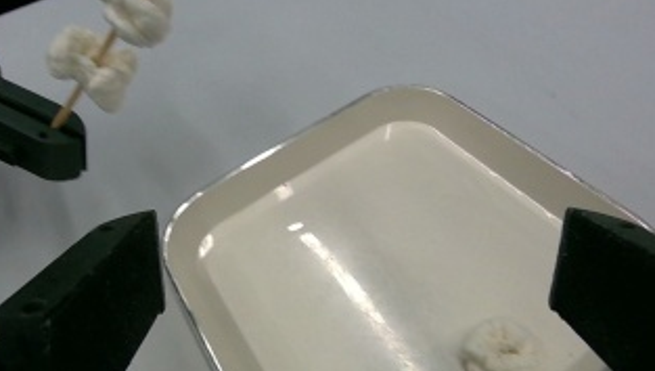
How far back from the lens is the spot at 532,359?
roughly 14.8 cm
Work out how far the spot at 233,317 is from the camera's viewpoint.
roughly 17.9 cm
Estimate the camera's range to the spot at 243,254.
roughly 19.8 cm
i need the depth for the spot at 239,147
roughly 24.6 cm
